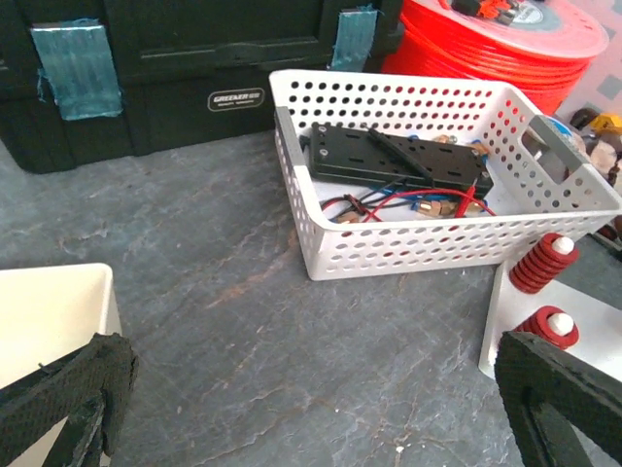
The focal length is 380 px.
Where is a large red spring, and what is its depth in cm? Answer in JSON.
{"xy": [554, 253], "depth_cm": 30.9}
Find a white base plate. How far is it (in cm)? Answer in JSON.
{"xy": [599, 320], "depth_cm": 33.8}
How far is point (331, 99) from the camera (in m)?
0.435
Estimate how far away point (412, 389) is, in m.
0.285
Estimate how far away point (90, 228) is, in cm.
33.1
